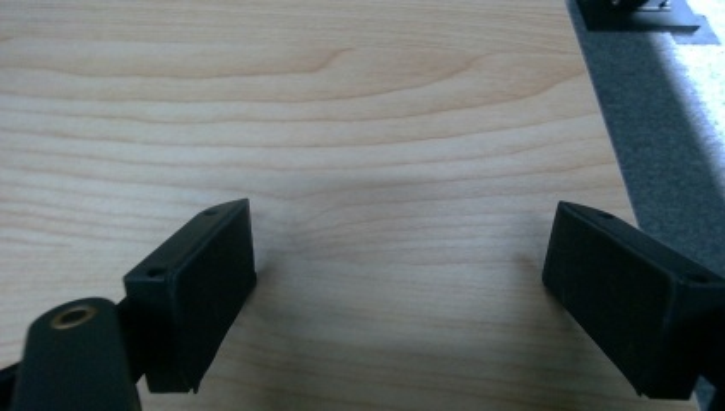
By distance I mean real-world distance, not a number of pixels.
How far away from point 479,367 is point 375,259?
3.8 cm

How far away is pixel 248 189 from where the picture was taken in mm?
115

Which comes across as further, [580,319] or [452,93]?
[452,93]

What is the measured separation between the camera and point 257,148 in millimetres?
122

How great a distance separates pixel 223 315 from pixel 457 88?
0.11 m

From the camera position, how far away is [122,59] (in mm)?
143

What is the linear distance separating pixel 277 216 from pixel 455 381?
2.57 inches

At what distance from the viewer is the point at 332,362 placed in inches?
3.66

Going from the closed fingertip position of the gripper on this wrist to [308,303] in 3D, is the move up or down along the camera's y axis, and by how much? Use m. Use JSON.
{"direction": "down", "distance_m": 0.020}

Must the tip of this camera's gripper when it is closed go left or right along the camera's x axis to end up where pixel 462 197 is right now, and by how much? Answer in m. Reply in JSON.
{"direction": "right", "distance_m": 0.022}

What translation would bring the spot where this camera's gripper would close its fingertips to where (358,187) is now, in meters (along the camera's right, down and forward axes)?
(-0.010, -0.012, 0.003)

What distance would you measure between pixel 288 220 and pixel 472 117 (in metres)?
0.07

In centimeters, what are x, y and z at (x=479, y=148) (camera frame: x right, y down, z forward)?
(3.9, -1.9, 12.2)

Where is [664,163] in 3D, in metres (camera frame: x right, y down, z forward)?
(0.653, -0.089, 0.795)

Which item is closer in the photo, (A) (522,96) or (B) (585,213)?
(B) (585,213)

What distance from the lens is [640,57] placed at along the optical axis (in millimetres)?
952

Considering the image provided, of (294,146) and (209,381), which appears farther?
(294,146)

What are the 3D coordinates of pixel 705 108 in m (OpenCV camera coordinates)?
(0.804, -0.225, 0.865)

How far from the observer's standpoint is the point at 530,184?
116mm

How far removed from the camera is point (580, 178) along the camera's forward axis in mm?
116

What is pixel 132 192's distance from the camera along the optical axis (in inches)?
4.52

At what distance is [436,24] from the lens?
0.15 m

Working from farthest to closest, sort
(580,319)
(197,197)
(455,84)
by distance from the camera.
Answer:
1. (455,84)
2. (197,197)
3. (580,319)

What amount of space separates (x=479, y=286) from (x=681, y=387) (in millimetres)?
45

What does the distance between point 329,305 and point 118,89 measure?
0.367ft

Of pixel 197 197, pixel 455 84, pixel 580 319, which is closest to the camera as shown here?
pixel 580 319

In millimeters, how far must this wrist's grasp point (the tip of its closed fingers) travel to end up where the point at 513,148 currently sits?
49
